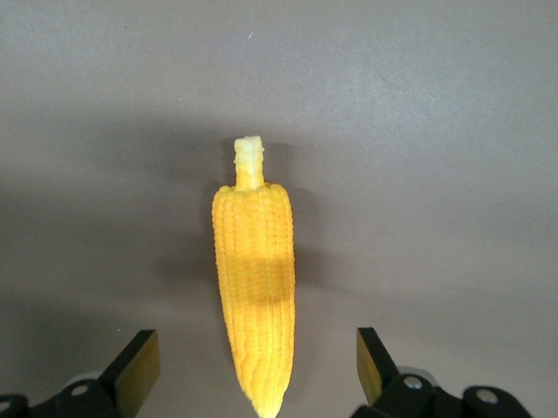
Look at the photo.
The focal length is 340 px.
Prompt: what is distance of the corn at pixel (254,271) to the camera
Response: 0.20 metres

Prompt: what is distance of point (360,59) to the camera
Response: 0.21 metres

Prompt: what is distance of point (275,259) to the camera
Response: 0.20 metres

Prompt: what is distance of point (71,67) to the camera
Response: 0.21 metres

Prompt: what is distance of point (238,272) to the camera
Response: 0.20 metres

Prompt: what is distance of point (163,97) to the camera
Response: 0.22 metres

